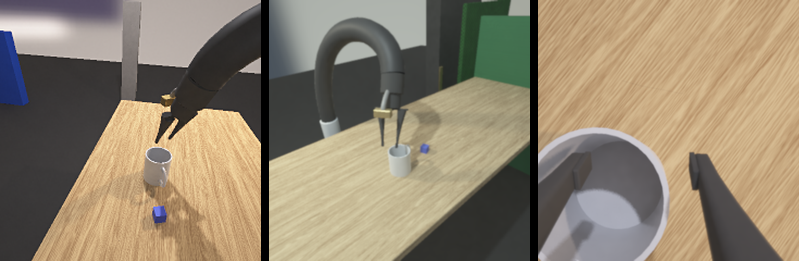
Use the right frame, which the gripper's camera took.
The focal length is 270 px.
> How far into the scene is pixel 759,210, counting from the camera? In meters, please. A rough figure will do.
Depth: 0.22 m.
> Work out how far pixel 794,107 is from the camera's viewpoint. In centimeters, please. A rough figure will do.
It's 23 cm away.
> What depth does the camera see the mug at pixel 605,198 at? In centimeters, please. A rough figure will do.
Its depth is about 22 cm.
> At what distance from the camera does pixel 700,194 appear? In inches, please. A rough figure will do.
Around 4 in.
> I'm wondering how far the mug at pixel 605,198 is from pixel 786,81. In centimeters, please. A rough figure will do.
About 18 cm apart.
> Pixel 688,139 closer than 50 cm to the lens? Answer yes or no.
yes
